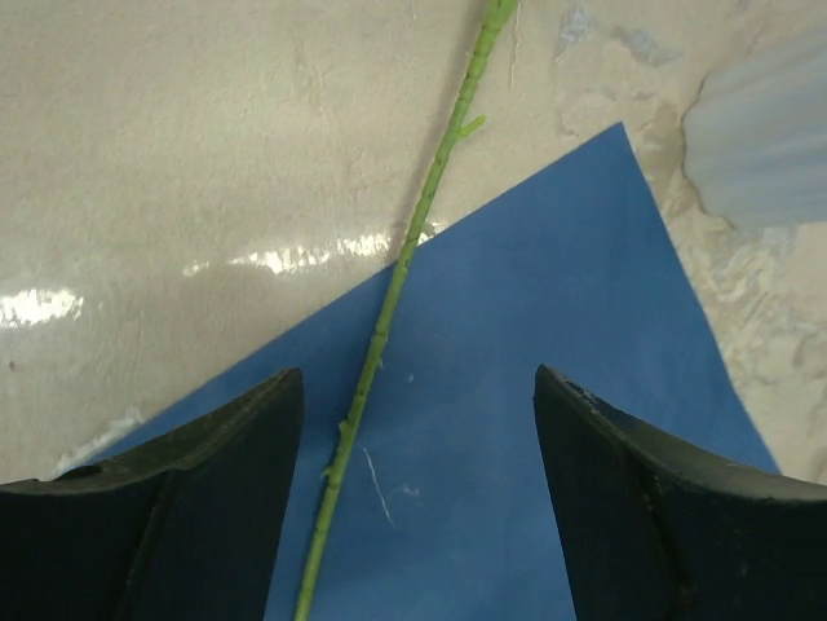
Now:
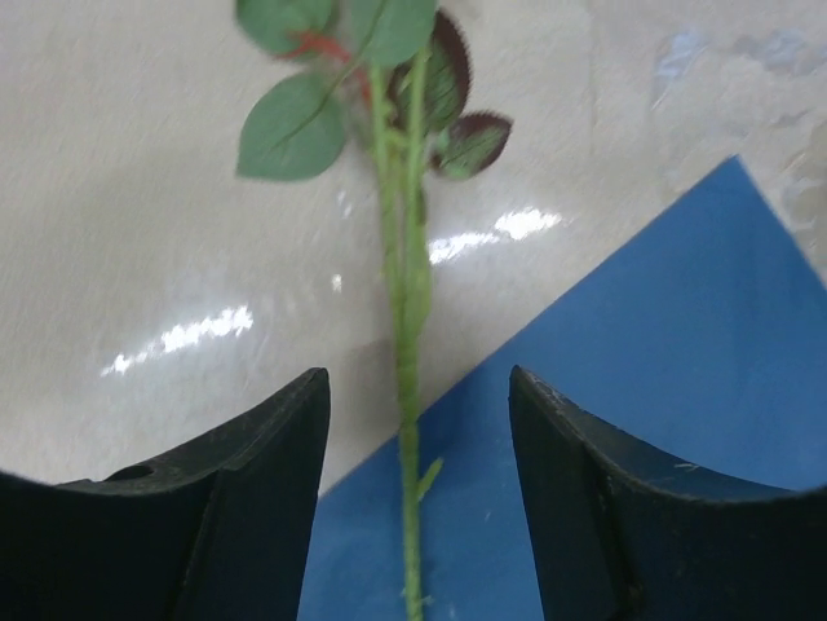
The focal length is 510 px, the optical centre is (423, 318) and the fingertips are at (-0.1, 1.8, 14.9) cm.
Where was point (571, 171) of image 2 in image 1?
[493, 96]
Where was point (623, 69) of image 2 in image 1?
[537, 25]
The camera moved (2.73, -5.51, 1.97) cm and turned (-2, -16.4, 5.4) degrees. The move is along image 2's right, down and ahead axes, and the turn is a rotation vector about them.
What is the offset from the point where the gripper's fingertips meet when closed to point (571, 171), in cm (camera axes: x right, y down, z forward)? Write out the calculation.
In image 1: (493, 96)
Lens distortion: small
Without the rotation = (493, 96) rotated by (2, 16.4, -5.4) degrees = (630, 42)
Disparity in y = 42 - 171 = -129 px
Pixels from centre = 42 - 318 = -276 px
Depth = (focal length * move down - pixels from centre * move ahead) / disparity = (510 * (-5.51) - (-276) * 1.97) / (-129) = (-2810.1 - (-543.72)) / (-129) = -2266.38 / (-129) = 17.6 cm
Right of the camera = (x - centre x) * depth / focal length = (571 - 423) * 17.6 / 510 = 5.1 cm
Down from the camera = (y - centre y) * depth / focal length = (171 - 318) * 17.6 / 510 = -5.1 cm
Offset = (right, down, depth) - fingertips = (5.1, -5.1, 17.6) - (-0.1, 1.8, 14.9) = (5.2, -6.9, 2.7) cm
Would closing now pinch that exact spot? no
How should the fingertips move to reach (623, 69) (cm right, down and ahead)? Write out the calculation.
In image 1: (537, 25)
Lens distortion: small
Without the rotation = (537, 25) rotated by (2, 16.4, -5.4) degrees = (676, -51)
Disparity in y = -51 - 69 = -120 px
Pixels from centre = -51 - 318 = -369 px
Depth = (focal length * move down - pixels from centre * move ahead) / disparity = (510 * (-5.51) - (-369) * 1.97) / (-120) = (-2810.1 - (-726.93)) / (-120) = -2083.17 / (-120) = 17.4 cm
Right of the camera: about 6.9 cm
Down from the camera: about -8.6 cm
Offset = (right, down, depth) - fingertips = (6.9, -8.6, 17.4) - (-0.1, 1.8, 14.9) = (7.0, -10.4, 2.5) cm
Would closing now pinch that exact spot? no
